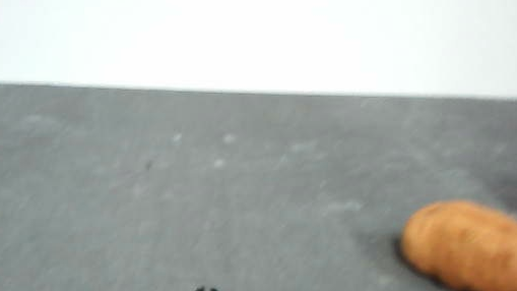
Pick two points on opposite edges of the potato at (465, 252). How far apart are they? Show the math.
Real size ≈ 6.3 cm
Edges: (455, 289), (479, 204)
Apparent size = √((479 - 455)² + (289 - 204)²) = 88 px
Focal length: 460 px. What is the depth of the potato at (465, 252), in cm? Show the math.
Depth = focal length · real size / apparent size = 460 · 6.3 / 88 = 32.9 cm
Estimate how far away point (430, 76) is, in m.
0.751
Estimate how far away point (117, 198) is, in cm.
42.8
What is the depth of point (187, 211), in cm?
41.5
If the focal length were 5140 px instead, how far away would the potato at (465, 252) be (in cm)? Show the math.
Depth = focal length · real size / apparent size = 5140 · 6.3 / 88 = 368.0 cm
